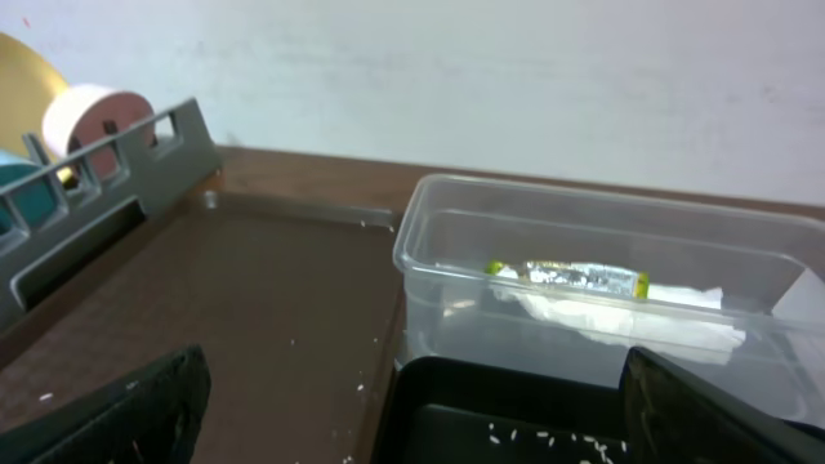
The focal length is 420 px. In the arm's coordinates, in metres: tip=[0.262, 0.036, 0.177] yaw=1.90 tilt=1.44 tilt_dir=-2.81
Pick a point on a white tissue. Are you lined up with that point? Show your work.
White tissue: pixel (698, 340)
Going straight down, the gripper lands: below the image
Error right in the image: about 0.176 m
Error up in the image: about 0.119 m
Image right, in the arm's axes = (cos(yaw), sin(yaw)) = (cos(1.90), sin(1.90)) = (-0.323, 0.946)
Image up, in the arm's axes = (-sin(yaw), cos(yaw)) = (-0.946, -0.323)
Move = error right * image right + error up * image up = 0.176 * (-0.323, 0.946) + 0.119 * (-0.946, -0.323) = (-0.169, 0.128) m
Goal = tip + move = (0.262, 0.036) + (-0.169, 0.128) = (0.093, 0.164) m
Length of the move = sqrt((-0.169)^2 + 0.128^2) = 0.212 m
Lined up (within 0.02 m)? 0.212 >= 0.02, so no
